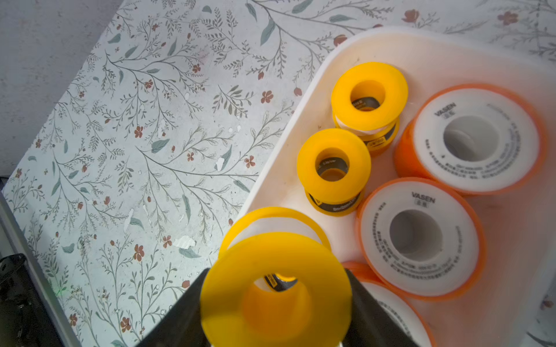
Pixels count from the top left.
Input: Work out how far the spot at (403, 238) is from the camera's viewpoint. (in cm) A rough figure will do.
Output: Its depth is about 15 centimetres.
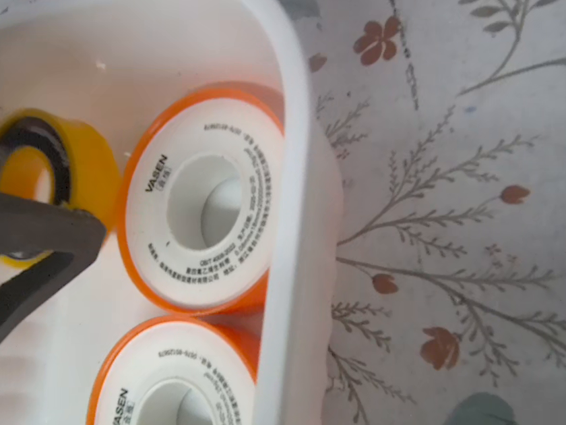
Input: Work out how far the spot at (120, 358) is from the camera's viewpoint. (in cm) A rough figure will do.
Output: Its depth is about 15 centimetres.
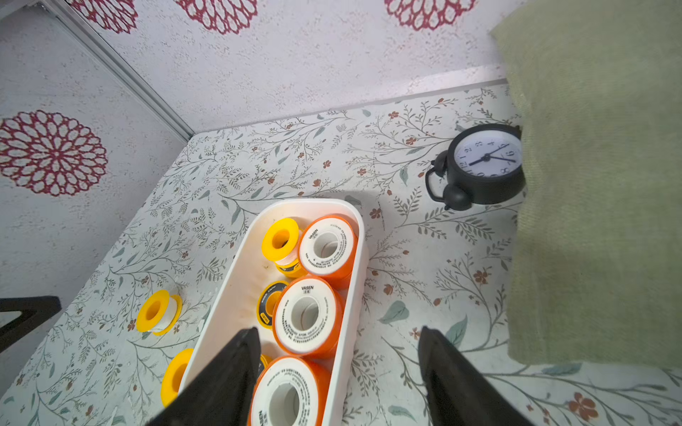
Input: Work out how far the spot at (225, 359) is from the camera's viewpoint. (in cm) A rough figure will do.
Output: Its depth is about 8 centimetres.
